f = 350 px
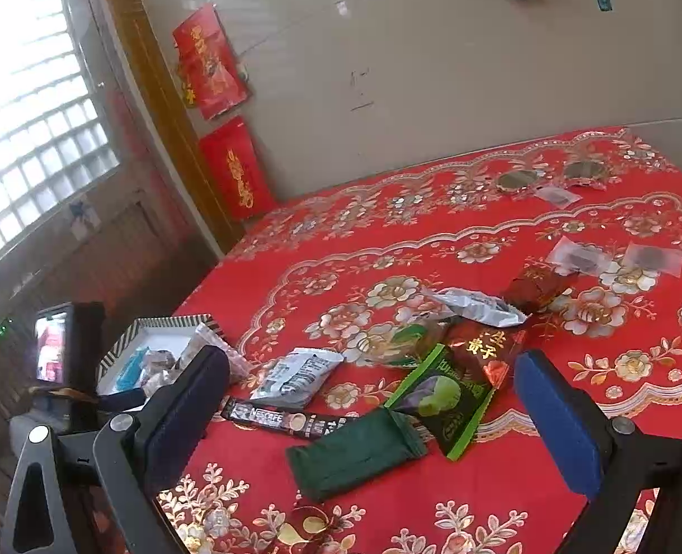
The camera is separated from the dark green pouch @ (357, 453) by 22 centimeters.
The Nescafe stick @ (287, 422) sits 27 centimeters from the camera.
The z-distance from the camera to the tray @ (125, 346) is 50 centimeters.
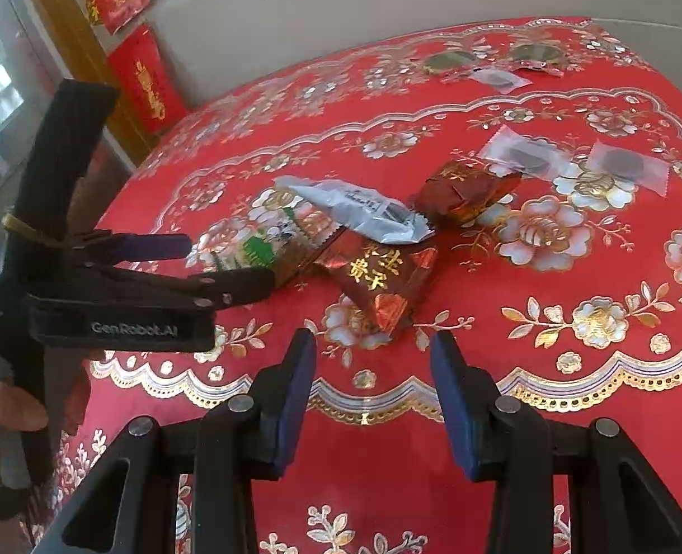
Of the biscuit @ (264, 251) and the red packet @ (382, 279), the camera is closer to the red packet.
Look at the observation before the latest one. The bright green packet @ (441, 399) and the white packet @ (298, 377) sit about 14 centimeters from each other.
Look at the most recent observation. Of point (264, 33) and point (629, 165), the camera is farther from point (264, 33).
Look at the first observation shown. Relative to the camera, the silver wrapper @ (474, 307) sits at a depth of 23 centimeters.
